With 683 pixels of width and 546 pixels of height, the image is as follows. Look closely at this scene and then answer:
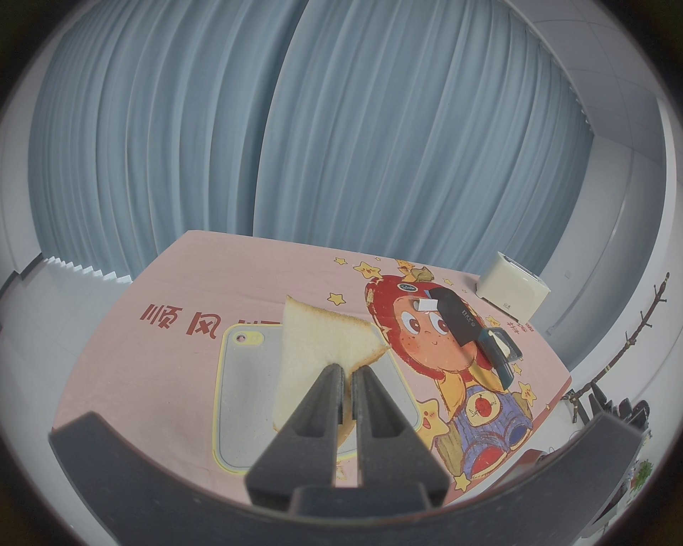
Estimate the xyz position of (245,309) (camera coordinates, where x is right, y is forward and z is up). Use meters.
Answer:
(-0.162, 0.289, -0.062)

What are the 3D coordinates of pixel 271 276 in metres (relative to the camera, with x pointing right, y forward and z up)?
(-0.148, 0.378, -0.008)

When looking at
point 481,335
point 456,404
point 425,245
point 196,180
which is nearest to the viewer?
point 456,404

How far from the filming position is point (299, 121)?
28.26 inches

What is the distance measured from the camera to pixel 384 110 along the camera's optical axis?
712 mm

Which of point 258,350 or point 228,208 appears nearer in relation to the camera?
point 258,350

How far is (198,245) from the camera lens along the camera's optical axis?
1.307 feet

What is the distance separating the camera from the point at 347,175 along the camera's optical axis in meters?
0.890

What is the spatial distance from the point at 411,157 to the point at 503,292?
79.6cm

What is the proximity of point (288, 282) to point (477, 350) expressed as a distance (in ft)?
1.461

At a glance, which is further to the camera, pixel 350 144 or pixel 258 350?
pixel 350 144

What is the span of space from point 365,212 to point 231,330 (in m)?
0.936

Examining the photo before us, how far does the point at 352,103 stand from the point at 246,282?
935mm

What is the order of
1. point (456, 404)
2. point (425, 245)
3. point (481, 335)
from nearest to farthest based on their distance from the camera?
point (456, 404) < point (481, 335) < point (425, 245)

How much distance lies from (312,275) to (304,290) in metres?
0.058

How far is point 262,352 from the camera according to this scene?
234 millimetres

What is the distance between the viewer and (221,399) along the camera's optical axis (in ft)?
0.542

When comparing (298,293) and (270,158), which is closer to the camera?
(298,293)

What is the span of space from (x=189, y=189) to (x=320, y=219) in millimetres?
768

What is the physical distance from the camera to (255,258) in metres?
0.418

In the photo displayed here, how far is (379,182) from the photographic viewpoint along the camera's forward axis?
927 mm

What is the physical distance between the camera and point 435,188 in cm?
97.7

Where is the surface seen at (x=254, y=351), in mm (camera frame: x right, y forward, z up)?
(-120, 231, -110)
